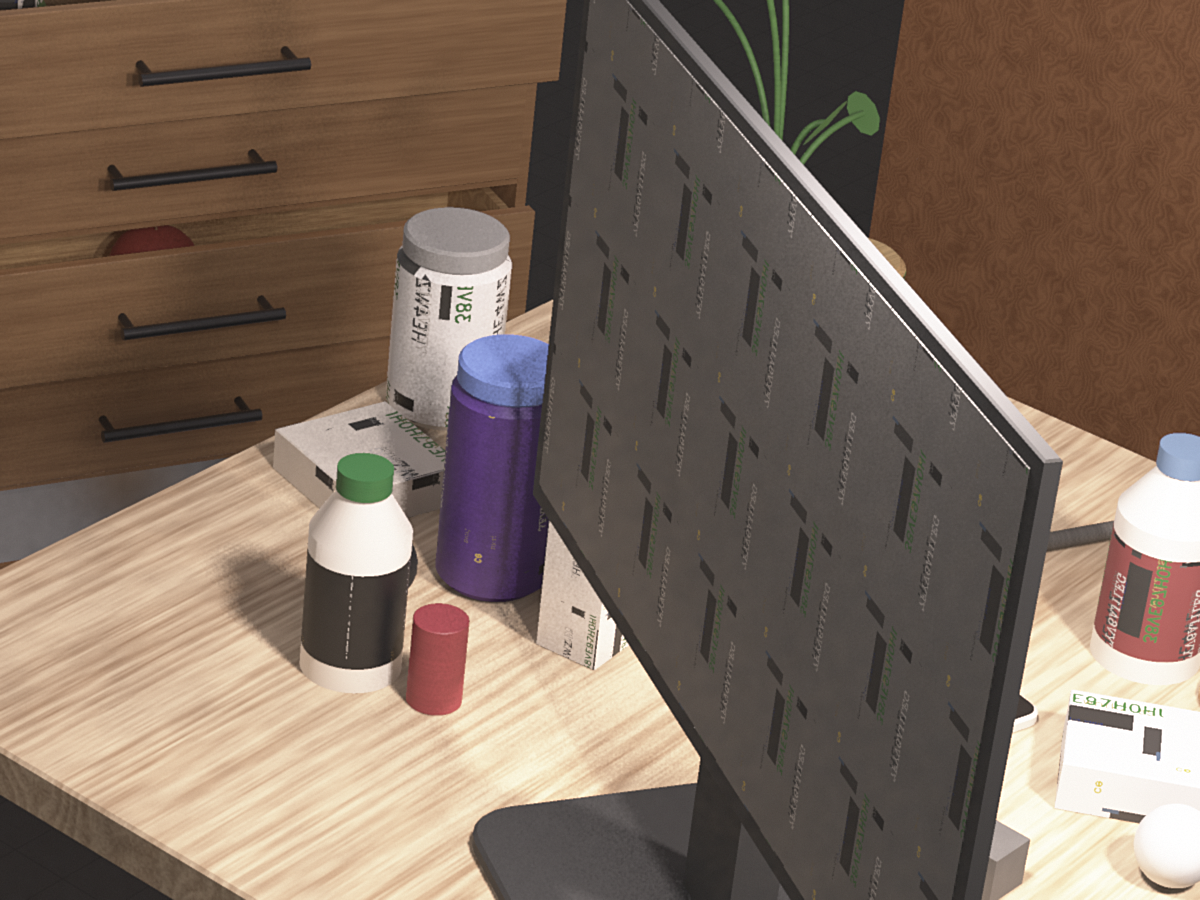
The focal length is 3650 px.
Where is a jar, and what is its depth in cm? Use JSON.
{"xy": [443, 305], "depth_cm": 215.8}
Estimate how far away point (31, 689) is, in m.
1.925
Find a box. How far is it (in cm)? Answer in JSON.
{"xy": [362, 432], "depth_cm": 214.1}
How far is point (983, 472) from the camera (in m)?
1.432
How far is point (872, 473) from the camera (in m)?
1.532
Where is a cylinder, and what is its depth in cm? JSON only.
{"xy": [437, 659], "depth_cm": 192.2}
